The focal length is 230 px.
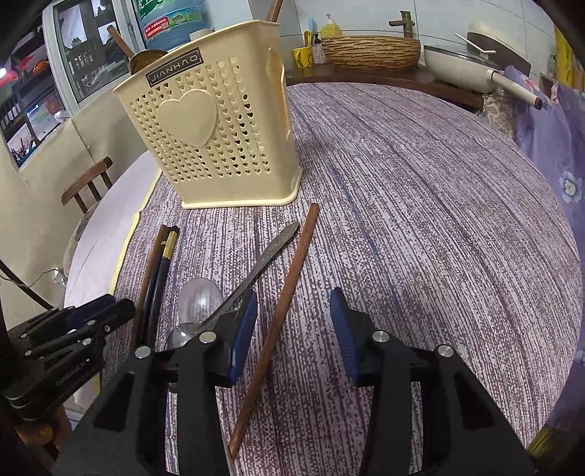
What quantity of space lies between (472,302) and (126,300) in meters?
0.25

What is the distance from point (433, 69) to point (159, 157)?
30.64 inches

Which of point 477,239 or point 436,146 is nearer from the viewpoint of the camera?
point 477,239

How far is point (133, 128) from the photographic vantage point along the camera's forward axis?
28.12 inches

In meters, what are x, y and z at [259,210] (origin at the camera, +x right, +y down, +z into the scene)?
(-0.030, -0.023, 0.201)

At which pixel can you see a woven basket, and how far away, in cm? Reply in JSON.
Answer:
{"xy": [371, 51], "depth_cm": 48.7}

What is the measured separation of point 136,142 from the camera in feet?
2.47

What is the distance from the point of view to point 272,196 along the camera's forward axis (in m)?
0.20

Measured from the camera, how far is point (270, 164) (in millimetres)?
170

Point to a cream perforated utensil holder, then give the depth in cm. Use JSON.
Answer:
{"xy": [219, 135], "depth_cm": 15.2}

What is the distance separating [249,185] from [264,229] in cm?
4.1

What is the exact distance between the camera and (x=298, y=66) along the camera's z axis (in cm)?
82.4

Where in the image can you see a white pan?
[456, 69]

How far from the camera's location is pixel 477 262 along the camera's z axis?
0.13 meters

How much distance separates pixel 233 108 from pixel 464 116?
42.4 cm

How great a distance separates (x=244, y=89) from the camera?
121mm

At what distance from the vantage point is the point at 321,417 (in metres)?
0.09

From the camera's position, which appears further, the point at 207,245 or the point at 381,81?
the point at 381,81

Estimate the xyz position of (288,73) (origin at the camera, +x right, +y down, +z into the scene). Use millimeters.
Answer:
(-19, -660, 738)

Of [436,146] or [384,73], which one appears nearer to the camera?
[436,146]
